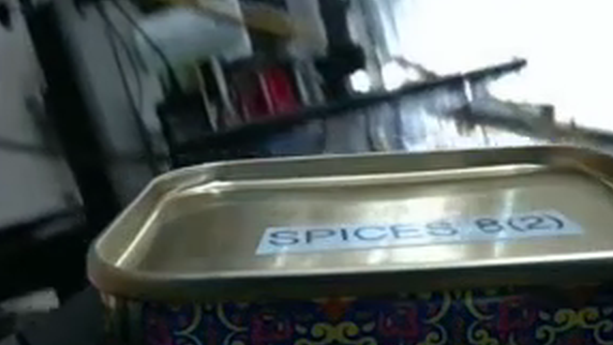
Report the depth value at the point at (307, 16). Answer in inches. Approx. 41.4 inches.
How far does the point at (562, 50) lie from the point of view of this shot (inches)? Approx. 143.8 inches.
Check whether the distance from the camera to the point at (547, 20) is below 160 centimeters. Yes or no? No.
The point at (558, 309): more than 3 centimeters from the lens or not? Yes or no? Yes.
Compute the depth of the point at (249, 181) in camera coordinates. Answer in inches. Approx. 4.1 inches.
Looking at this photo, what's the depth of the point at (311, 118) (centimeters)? Approx. 88.7 centimeters.
